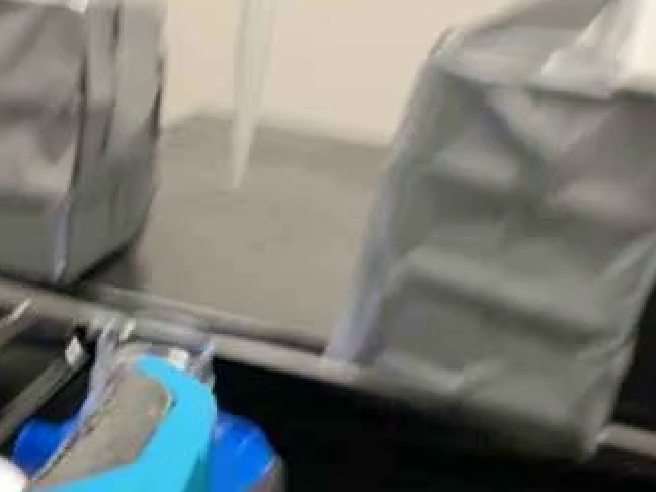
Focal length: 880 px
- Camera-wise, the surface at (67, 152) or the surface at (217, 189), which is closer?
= surface at (67, 152)
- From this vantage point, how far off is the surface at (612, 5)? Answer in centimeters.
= 33.6
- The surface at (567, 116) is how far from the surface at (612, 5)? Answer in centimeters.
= 8.3
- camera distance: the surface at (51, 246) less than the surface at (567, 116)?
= No.
